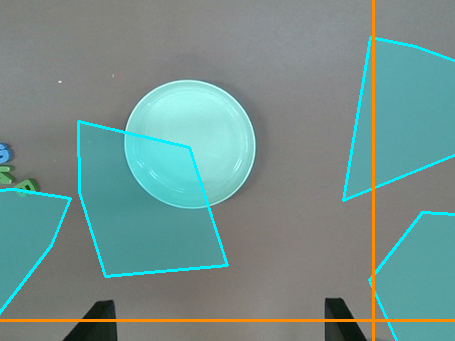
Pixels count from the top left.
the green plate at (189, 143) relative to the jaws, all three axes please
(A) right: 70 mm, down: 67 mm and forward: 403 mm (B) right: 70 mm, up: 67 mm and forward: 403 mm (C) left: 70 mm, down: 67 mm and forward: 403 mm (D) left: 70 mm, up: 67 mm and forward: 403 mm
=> (D) left: 70 mm, up: 67 mm and forward: 403 mm
